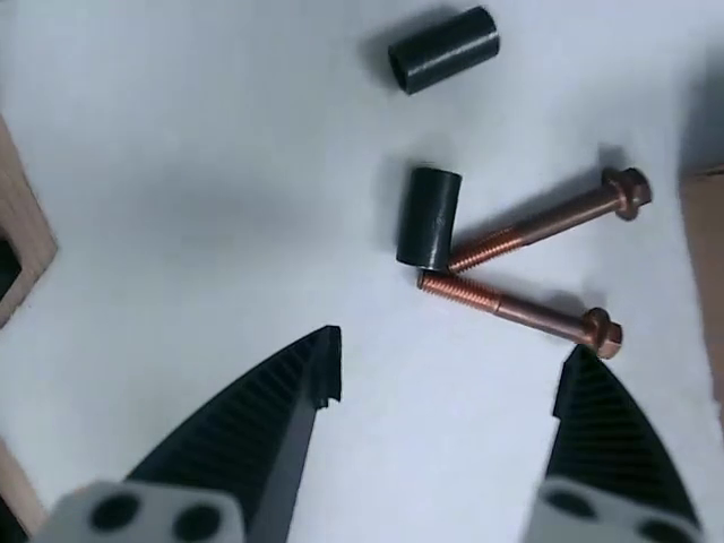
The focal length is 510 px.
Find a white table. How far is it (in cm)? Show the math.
Position in the image: (203, 170)
Edge pixels: (48, 271), (691, 271)
Size in pixels = 691 - 48 = 643 px
Actual size ~ 23.3 cm
Depth = focal length * actual size / size in pixels = 510 * 23.3 / 643 = 18.5 cm
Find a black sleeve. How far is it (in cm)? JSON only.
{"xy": [430, 214], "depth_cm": 17.0}
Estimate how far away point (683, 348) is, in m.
0.201
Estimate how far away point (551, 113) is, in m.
0.182
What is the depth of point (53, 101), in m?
0.165
